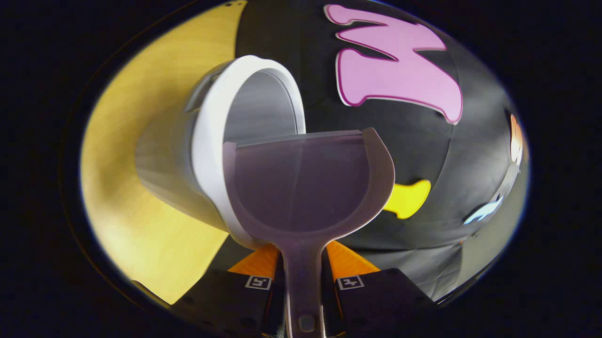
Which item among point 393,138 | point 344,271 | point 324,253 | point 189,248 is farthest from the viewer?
point 393,138

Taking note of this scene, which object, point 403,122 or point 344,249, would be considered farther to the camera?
point 403,122

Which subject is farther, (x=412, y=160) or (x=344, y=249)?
(x=412, y=160)

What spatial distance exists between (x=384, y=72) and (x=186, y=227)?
1.686ft

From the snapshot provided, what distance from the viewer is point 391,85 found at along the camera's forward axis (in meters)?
0.214

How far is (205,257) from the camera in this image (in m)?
0.231

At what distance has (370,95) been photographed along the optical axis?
0.242 meters

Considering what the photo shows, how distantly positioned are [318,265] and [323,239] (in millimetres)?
31

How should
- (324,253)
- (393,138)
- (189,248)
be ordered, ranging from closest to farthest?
(324,253), (189,248), (393,138)

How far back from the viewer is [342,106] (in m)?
0.283

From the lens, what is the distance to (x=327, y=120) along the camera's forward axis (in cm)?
31.1

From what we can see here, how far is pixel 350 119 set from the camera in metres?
0.293

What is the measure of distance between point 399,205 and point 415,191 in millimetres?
71

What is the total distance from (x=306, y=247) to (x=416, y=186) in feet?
1.255

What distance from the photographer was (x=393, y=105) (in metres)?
0.242

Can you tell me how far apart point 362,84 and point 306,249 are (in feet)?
1.024

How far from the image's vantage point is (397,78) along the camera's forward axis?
0.200m

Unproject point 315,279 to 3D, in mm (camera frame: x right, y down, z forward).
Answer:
(9, 81, 77)

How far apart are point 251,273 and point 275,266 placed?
0.018 metres

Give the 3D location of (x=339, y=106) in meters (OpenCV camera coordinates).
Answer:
(0.080, -0.159, 0.284)

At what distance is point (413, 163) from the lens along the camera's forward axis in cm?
29.9

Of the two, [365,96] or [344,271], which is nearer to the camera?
[344,271]

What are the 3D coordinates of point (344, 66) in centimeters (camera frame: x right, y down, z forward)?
(7.7, -22.2, 20.2)
